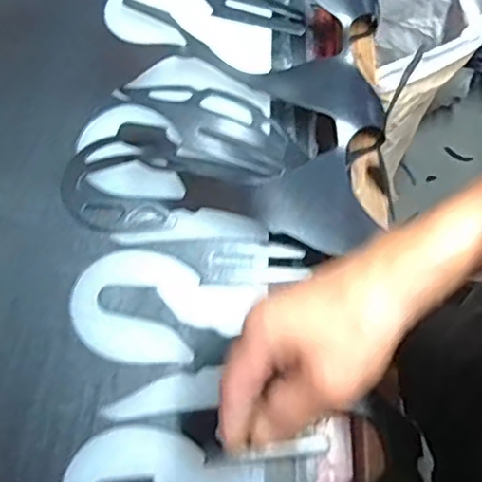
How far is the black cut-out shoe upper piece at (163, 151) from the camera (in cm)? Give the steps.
Edges: (69, 211), (273, 120)
Real size ~ 19.7 cm
Apparent size = sqrt((273 - 69)**2 + (211 - 120)**2) = 223 px
Focal length ~ 620 px
Depth = focal length * real size / apparent size = 620 * 19.7 / 223 = 54.8 cm
